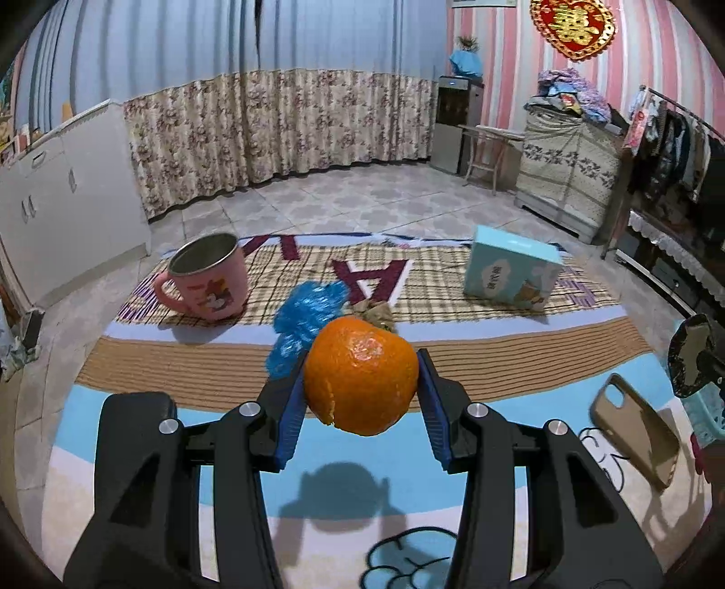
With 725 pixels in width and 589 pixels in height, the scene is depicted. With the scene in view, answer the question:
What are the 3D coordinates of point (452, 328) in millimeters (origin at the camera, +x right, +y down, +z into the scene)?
(90, 40, 269)

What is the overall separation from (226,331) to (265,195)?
6.287 feet

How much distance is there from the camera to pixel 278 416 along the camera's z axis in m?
0.07

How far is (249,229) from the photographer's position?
148.7 cm

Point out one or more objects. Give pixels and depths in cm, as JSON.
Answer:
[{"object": "round orange peel", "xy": [360, 374], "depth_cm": 8.8}]

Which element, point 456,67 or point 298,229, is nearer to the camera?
point 298,229

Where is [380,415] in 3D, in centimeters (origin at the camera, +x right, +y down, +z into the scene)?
(0.6, 4.4, 9.0)

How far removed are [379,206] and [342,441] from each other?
5.585 ft

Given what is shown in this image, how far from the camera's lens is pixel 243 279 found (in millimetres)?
262

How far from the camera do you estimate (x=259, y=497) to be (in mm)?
46

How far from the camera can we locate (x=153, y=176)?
146.7 cm

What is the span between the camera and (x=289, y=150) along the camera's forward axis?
2113 millimetres

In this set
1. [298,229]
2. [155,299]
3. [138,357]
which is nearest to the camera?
[138,357]

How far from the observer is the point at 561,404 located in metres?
0.19

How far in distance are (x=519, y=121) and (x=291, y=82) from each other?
6.752 ft

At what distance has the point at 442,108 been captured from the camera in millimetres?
2332

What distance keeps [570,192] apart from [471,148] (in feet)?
3.57

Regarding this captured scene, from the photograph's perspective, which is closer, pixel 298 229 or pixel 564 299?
pixel 564 299
